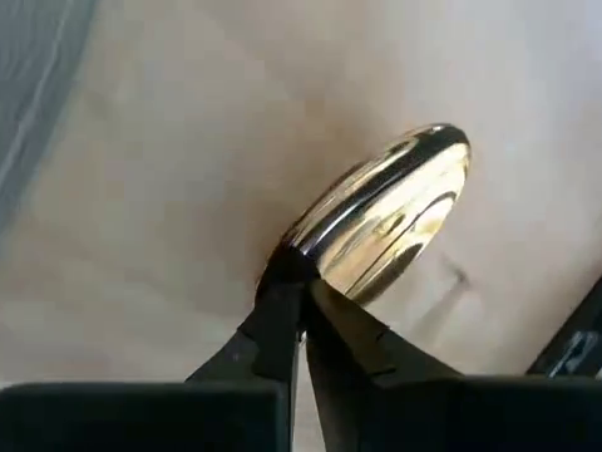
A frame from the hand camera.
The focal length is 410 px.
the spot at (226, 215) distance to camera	0.08 m
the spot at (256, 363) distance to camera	0.06 m
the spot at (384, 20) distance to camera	0.08 m
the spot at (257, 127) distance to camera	0.08 m
